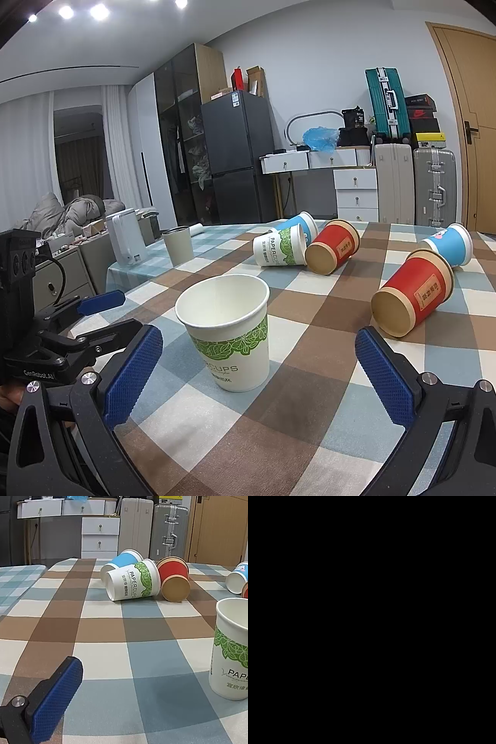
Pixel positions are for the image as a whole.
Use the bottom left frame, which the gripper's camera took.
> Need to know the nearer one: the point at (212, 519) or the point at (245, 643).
the point at (245, 643)
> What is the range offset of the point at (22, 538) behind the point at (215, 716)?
around 209.5 cm
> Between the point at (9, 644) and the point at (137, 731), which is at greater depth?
the point at (9, 644)
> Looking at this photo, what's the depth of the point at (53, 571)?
around 59.5 cm
